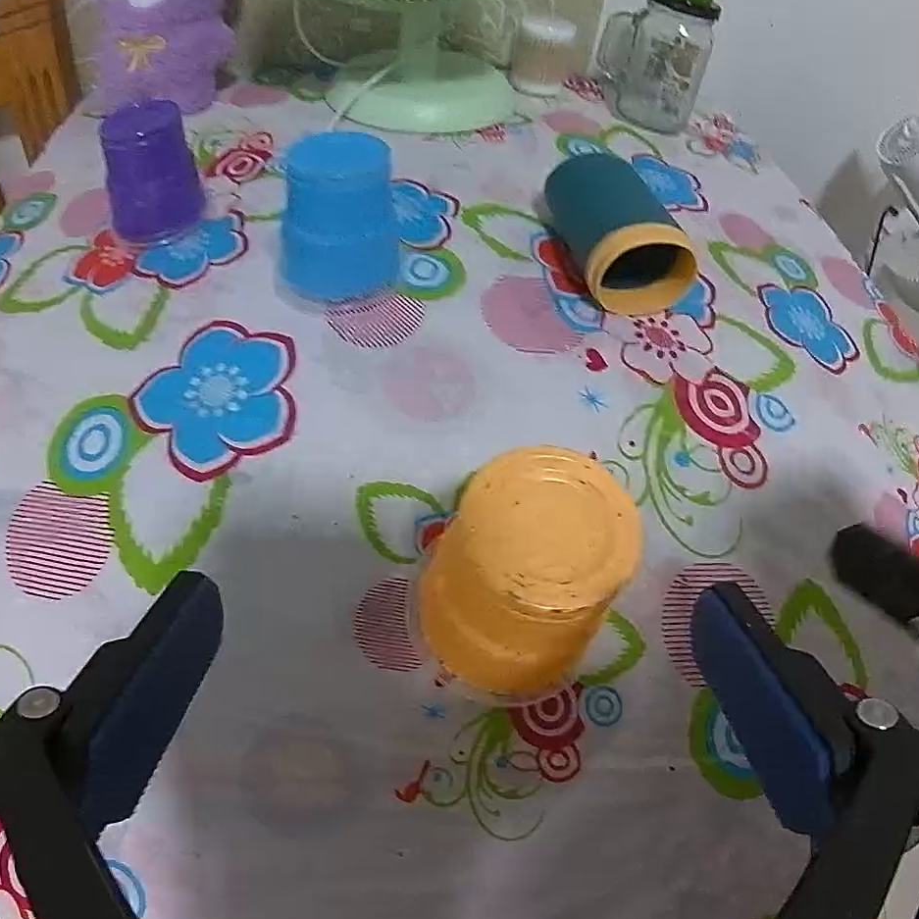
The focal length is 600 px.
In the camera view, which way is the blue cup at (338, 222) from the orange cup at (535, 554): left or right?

left

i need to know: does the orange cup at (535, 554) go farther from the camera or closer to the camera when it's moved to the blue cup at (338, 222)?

farther

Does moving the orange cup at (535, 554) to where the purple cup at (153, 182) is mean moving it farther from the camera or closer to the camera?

farther

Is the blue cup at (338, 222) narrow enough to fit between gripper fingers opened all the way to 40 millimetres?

Nope.

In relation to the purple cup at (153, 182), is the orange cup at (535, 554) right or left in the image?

right

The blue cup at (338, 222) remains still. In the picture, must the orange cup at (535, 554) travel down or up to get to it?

up

